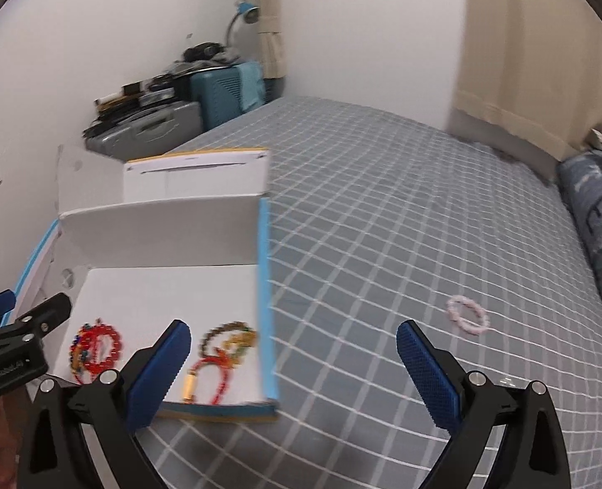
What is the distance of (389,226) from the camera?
483 millimetres

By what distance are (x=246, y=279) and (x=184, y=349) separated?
0.257 metres

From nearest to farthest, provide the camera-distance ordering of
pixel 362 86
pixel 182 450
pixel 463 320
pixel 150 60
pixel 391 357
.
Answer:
pixel 182 450 < pixel 391 357 < pixel 463 320 < pixel 150 60 < pixel 362 86

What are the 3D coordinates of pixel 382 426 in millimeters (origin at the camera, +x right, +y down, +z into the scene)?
(89, 193, 213)

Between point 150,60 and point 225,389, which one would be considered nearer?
point 225,389

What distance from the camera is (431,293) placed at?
355 mm

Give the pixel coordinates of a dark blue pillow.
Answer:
[597,227]

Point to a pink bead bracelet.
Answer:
(467, 313)

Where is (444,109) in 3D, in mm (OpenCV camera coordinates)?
(619, -588, 865)

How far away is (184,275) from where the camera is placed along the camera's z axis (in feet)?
1.149

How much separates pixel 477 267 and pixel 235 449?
48.6 cm

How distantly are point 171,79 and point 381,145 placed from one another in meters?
0.876

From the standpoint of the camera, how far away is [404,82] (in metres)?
0.890

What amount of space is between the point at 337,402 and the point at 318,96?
1.276 meters

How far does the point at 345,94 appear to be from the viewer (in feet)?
3.474

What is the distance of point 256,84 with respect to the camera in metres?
1.026

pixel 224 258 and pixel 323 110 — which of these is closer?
pixel 224 258

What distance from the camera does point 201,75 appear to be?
0.813 m

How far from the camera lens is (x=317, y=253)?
407mm
